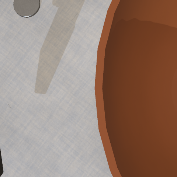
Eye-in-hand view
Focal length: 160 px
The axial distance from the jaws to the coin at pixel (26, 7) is 0.058 m.
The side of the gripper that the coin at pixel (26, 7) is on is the left.
